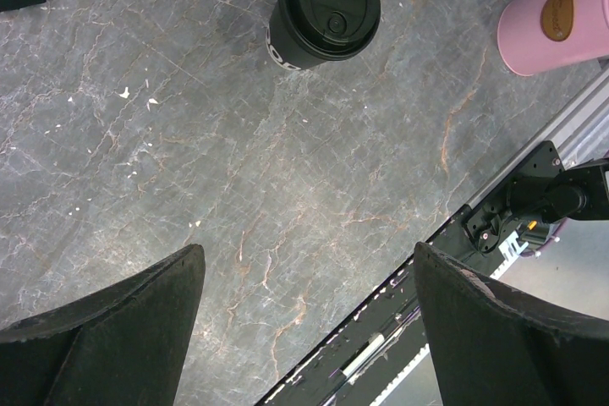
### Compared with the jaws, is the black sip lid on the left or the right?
right

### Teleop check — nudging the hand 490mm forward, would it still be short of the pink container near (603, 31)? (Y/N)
N

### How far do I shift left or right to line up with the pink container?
right: 319mm

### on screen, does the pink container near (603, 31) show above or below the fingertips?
above

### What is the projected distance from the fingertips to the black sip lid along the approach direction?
about 215mm

